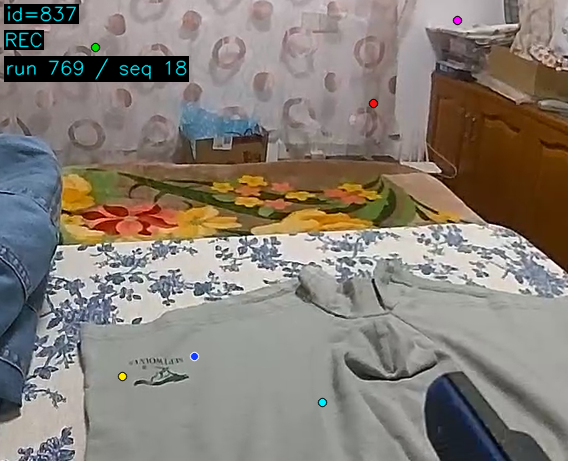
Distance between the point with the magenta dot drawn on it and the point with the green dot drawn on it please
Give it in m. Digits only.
1.628

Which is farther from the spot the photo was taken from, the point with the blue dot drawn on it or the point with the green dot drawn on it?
point with the green dot drawn on it

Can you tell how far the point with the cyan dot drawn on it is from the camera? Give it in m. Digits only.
0.325

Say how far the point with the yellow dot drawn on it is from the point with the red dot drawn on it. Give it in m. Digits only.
2.097

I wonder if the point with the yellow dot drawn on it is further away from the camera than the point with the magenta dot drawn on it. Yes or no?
no

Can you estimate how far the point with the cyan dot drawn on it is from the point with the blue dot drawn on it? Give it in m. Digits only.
0.097

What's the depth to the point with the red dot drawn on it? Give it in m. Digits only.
2.248

